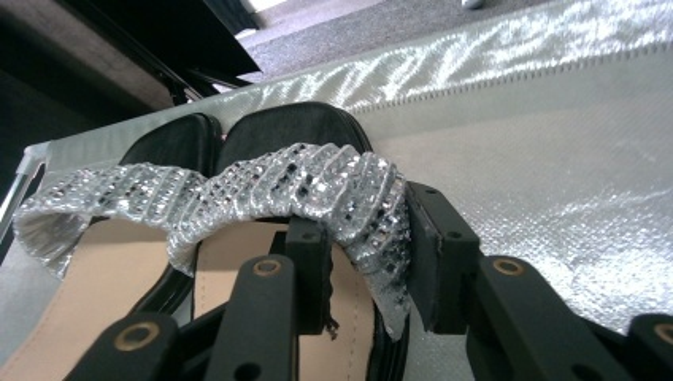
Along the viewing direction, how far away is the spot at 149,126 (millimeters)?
217mm
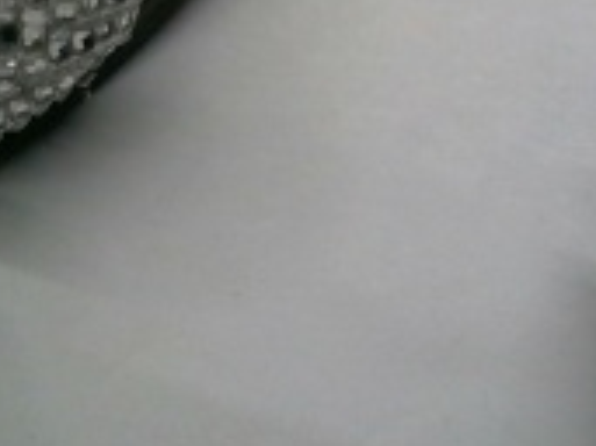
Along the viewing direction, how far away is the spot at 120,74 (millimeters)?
116mm
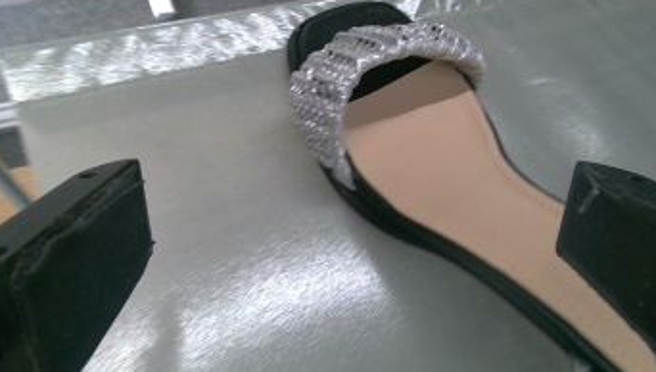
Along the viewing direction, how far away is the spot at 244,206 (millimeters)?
156mm
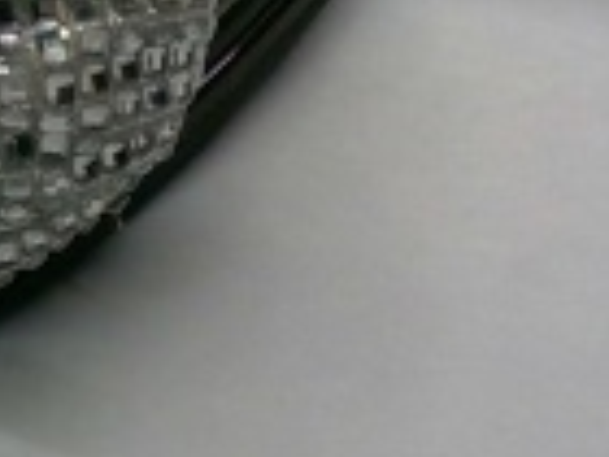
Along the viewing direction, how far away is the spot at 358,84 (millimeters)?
132mm
